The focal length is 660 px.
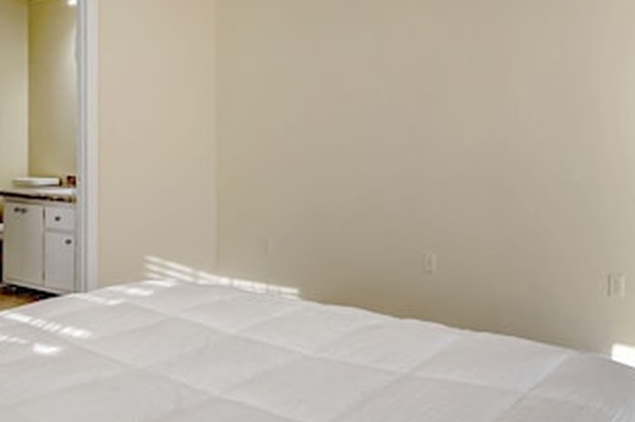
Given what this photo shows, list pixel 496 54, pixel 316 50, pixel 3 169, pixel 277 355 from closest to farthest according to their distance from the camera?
pixel 277 355
pixel 496 54
pixel 316 50
pixel 3 169

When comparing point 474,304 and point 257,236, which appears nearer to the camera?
point 474,304

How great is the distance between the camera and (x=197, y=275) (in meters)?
5.26

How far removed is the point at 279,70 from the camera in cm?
481

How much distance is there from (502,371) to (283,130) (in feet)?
11.0

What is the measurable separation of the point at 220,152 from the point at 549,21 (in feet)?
9.14

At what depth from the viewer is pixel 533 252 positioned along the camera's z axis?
3.65 m

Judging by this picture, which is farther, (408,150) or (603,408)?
(408,150)

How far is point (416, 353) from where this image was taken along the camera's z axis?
190cm

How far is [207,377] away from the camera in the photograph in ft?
5.92

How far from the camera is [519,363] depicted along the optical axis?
1.76 m

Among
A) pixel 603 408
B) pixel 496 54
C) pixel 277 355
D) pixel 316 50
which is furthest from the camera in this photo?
pixel 316 50

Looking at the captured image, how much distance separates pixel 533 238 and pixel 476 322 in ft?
2.07

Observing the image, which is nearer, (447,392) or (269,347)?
(447,392)

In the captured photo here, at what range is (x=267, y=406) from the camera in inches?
64.0

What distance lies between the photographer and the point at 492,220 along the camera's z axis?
3.82 meters

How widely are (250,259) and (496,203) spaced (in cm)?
205

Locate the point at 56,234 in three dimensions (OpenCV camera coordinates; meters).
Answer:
(-1.85, 0.14, 5.24)

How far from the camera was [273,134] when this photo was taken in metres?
4.90

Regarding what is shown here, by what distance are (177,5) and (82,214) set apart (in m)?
1.62

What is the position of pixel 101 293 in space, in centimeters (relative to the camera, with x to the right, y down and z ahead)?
(-78, 29, 267)

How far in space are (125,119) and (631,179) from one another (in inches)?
131

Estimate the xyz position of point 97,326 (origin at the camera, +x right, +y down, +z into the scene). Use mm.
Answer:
(-663, 347, 2250)
